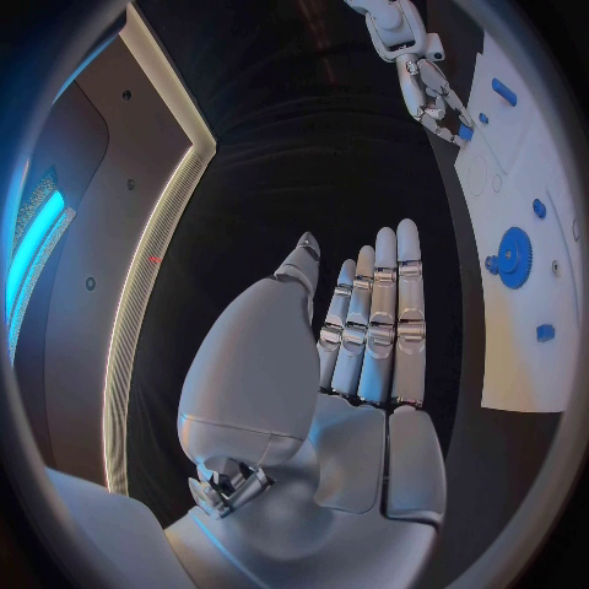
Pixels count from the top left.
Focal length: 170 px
Could you tell me how far apart the surface at (389, 215) and the surface at (217, 146) really are? Use m.
around 1.659 m
which one is more distant the surface at (192, 233) or the surface at (389, 215)
the surface at (192, 233)
Report the depth value at the surface at (231, 292). Use m.
around 0.795 m
Let me check the distance from the surface at (231, 292) to the surface at (192, 233). Use m.
around 0.610 m
